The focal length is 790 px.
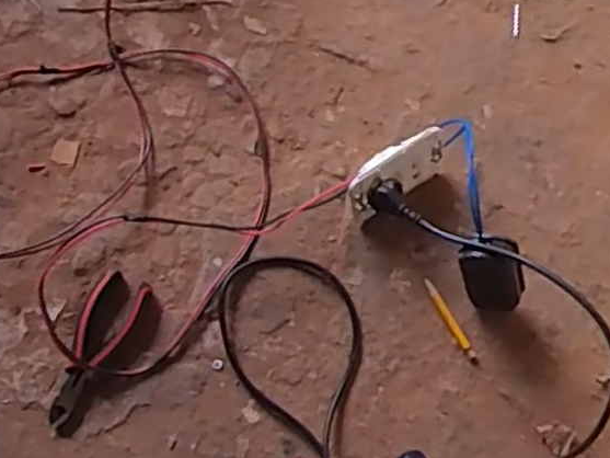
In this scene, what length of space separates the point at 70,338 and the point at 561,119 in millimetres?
568

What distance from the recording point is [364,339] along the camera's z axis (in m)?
0.779

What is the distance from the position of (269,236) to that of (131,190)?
154 millimetres

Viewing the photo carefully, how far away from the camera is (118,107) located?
0.851 metres

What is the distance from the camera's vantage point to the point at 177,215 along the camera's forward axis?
816 mm

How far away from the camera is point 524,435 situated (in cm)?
76.6

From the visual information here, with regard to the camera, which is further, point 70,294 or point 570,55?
point 570,55

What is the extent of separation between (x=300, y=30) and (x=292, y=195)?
196mm

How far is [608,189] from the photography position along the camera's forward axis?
847 millimetres

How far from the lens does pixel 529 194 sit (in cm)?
83.9

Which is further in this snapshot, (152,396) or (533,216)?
(533,216)

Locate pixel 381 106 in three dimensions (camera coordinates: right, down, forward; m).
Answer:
(0.082, -0.132, 0.858)

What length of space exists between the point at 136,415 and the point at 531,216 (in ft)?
1.478

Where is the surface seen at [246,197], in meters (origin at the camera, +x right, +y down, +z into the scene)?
(-0.061, -0.032, 0.818)

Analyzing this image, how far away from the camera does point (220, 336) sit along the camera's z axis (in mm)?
774

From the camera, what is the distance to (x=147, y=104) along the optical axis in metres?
0.849

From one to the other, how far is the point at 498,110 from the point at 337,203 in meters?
0.206

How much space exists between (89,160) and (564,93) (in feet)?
1.711

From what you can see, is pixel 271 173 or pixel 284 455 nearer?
pixel 284 455

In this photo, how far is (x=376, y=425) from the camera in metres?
0.758

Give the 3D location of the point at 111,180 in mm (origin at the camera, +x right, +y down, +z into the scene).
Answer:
(-206, -52, 829)
